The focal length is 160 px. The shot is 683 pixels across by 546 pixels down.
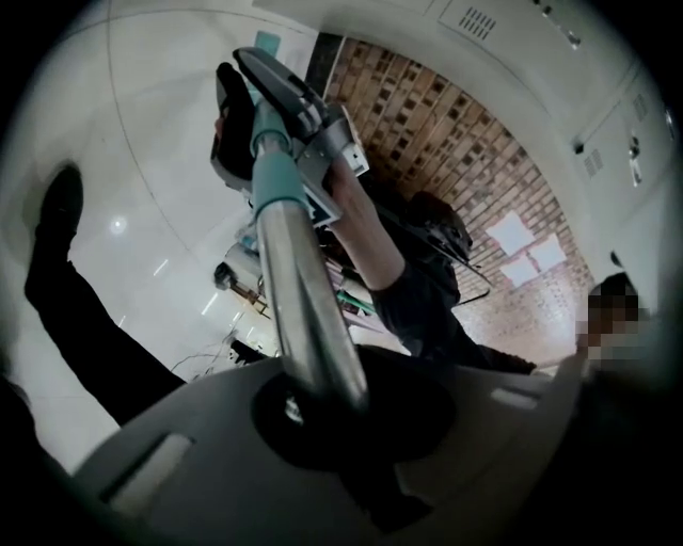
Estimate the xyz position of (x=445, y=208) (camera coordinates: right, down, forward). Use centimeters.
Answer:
(38.3, -23.8, 51.8)

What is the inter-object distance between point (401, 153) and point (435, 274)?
635 mm

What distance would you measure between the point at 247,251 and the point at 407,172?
0.905m

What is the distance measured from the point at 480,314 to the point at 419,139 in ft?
4.977

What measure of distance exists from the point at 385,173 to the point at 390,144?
0.450 ft

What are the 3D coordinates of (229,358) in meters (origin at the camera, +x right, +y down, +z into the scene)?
(-1.339, 1.034, 1.550)

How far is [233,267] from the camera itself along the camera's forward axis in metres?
0.775

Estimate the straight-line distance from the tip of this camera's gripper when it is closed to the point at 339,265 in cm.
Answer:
114.8

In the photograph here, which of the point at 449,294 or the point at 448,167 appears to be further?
the point at 449,294

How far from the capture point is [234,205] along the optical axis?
60.0cm

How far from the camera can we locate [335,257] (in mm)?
1257

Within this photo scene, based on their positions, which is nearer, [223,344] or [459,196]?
[459,196]

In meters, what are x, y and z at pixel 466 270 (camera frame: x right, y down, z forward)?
(0.838, -0.012, 0.931)

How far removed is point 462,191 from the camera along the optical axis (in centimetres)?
60.1

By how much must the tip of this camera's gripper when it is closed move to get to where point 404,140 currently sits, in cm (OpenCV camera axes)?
(25.4, -60.9, 43.0)

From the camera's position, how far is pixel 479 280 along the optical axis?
0.949 metres

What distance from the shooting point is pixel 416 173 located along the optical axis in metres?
0.632

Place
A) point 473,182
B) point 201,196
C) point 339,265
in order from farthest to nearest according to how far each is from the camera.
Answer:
1. point 339,265
2. point 473,182
3. point 201,196

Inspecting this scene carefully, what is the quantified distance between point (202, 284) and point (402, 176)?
112.6cm

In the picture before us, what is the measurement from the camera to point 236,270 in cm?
78.9

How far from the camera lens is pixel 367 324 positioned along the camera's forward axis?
1253mm

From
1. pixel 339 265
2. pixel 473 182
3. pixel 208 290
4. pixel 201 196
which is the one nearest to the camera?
pixel 201 196

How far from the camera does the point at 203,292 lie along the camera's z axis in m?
0.709

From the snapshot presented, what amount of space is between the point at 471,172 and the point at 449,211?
0.864ft

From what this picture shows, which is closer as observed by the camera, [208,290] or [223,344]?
[208,290]

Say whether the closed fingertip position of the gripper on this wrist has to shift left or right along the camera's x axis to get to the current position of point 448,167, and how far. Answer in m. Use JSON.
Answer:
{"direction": "right", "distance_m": 0.453}

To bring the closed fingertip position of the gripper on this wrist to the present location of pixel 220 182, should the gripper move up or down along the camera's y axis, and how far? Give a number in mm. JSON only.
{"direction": "up", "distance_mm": 380}
